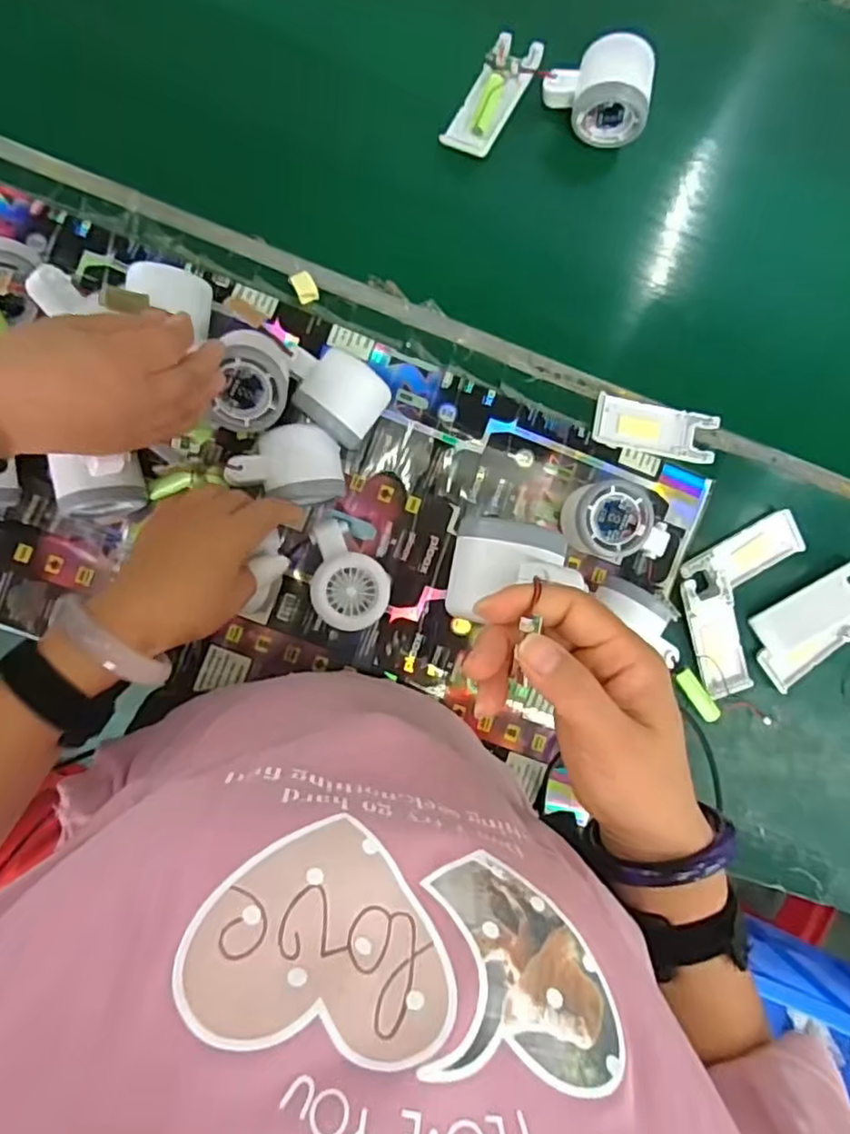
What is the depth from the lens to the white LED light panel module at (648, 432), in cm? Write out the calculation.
Opposite edges: (592, 427), (714, 453)
Real span across the line of sight ≈ 10.4 cm
Apparent span = √((714 - 592)² + (453 - 427)²) = 125 px
Focal length ≈ 640 px
Depth = focal length · real span / apparent span = 640 · 10.4 / 125 = 53.2 cm
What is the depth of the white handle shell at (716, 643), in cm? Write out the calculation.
Opposite edges: (701, 570), (729, 696)
Real span across the line of sight ≈ 10.8 cm
Apparent span = √((729 - 701)² + (696 - 570)²) = 129 px
Depth = focal length · real span / apparent span = 640 · 10.8 / 129 = 53.6 cm
